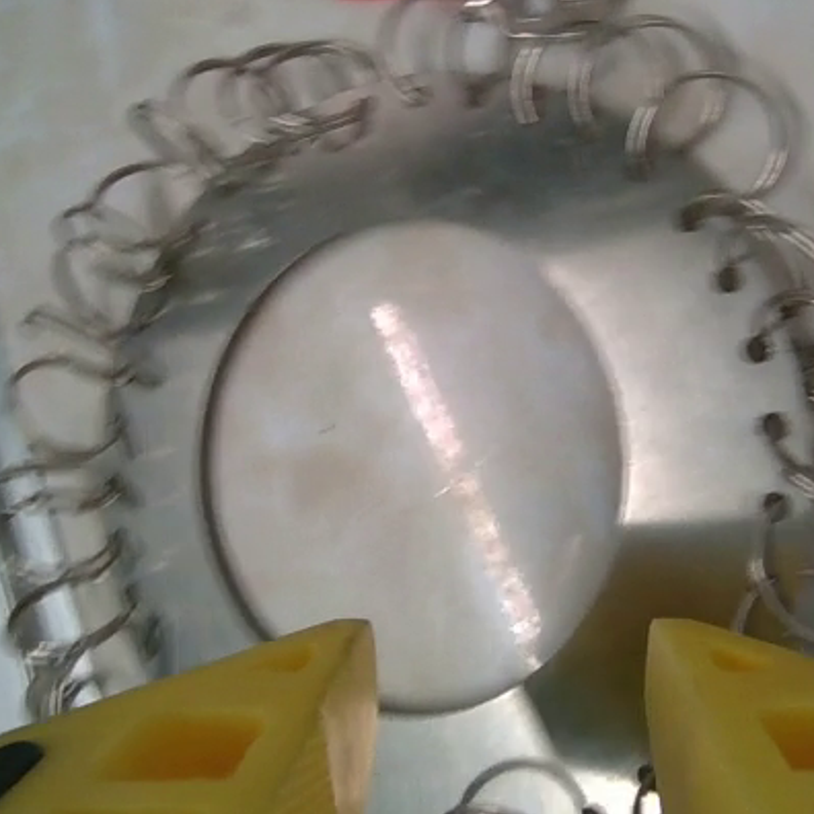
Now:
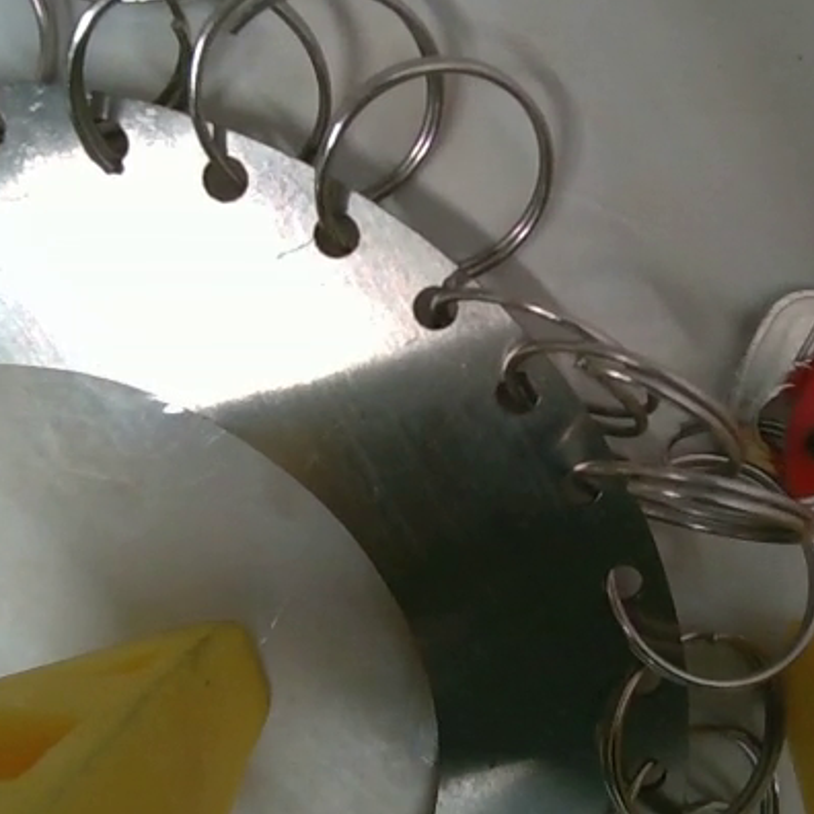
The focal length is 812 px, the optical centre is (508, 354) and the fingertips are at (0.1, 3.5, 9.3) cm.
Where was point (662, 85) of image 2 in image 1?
out of view
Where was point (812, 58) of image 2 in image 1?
out of view
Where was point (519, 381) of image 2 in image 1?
[732, 273]
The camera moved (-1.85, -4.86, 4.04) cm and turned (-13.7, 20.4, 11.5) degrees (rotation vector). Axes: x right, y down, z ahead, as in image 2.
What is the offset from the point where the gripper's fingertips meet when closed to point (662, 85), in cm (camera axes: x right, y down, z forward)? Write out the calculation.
Match in image 1: out of view, so can't triangulate
Depth by eye ≈ 8.1 cm
Right of the camera = (x − centre x) × depth ÷ focal length = (662 − 508) × 8.1 ÷ 812 = 1.5 cm
Down from the camera = (y − centre y) × depth ÷ focal length = (85 − 354) × 8.1 ÷ 812 = -2.7 cm
From the fingertips = (right, down, depth) − fingertips = (1.5, -2.7, 8.1) − (0.1, 3.5, 9.3) = (1.4, -6.2, -1.2) cm
Between the fingers? no
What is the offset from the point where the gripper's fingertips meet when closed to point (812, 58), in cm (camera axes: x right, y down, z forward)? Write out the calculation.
Match in image 1: out of view, so can't triangulate
Depth by eye ≈ 8.1 cm
Right of the camera = (x − centre x) × depth ÷ focal length = (812 − 508) × 8.1 ÷ 812 = 3.0 cm
Down from the camera = (y − centre y) × depth ÷ focal length = (58 − 354) × 8.1 ÷ 812 = -3.0 cm
From the fingertips = (right, down, depth) − fingertips = (3.0, -3.0, 8.1) − (0.1, 3.5, 9.3) = (2.9, -6.5, -1.2) cm
Between the fingers? no
